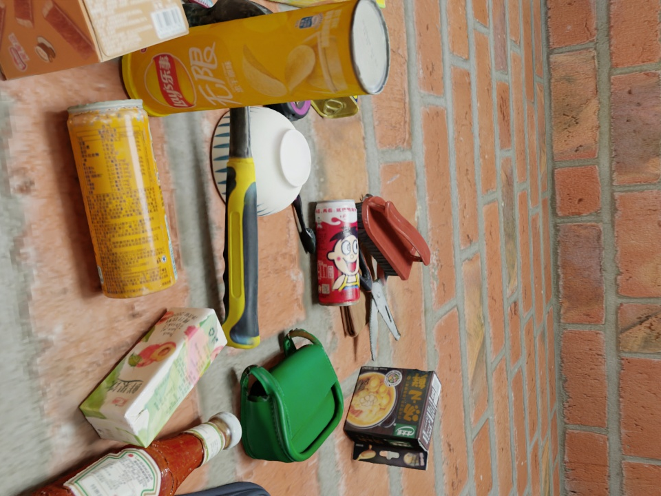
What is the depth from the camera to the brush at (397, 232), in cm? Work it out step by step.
Edge pixels: (366, 195), (426, 265)
Physical size parallel to the image plane ≈ 12.6 cm
Apparent size = √((426 - 366)² + (265 - 195)²) = 92 px
Focal length ≈ 630 px
Distance = focal length · physical size / apparent size = 630 · 12.6 / 92 = 86.3 cm
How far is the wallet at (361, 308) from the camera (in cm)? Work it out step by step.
Edge pixels: (363, 249), (350, 337)
Physical size parallel to the image plane ≈ 12.7 cm
Apparent size = √((363 - 350)² + (337 - 249)²) = 89 px
Distance = focal length · physical size / apparent size = 630 · 12.7 / 89 = 89.9 cm
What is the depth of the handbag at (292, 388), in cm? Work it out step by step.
Edge pixels: (291, 330), (291, 462)
Physical size parallel to the image plane ≈ 14.5 cm
Apparent size = 462 - 330 = 132 px
Distance = focal length · physical size / apparent size = 630 · 14.5 / 132 = 69.2 cm
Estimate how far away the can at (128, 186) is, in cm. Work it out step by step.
Edge pixels: (102, 102), (140, 296)
Physical size parallel to the image plane ≈ 15.2 cm
Apparent size = √((140 - 102)² + (296 - 102)²) = 198 px
Distance = focal length · physical size / apparent size = 630 · 15.2 / 198 = 48.4 cm
